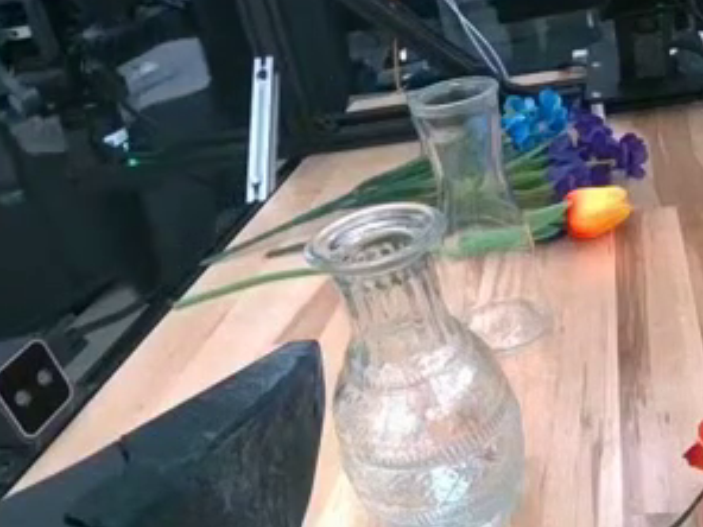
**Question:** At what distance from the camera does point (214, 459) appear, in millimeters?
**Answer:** approximately 77mm

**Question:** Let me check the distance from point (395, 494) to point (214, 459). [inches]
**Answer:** approximately 9.2in

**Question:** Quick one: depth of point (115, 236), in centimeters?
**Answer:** approximately 273.9cm

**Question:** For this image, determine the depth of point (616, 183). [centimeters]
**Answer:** approximately 56.5cm

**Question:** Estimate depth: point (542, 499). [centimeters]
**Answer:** approximately 32.3cm

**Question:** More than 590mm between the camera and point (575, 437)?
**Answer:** no

